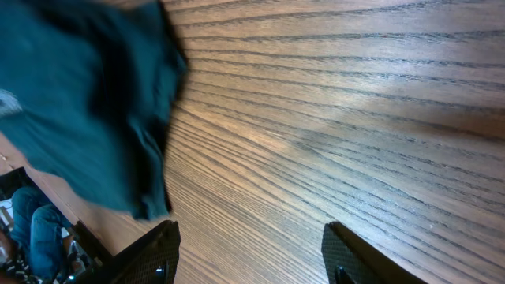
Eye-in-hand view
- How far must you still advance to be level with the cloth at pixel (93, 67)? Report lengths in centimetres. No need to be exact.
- Close to 13 centimetres.
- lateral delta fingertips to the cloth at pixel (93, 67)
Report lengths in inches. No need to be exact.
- Probably 5 inches left.
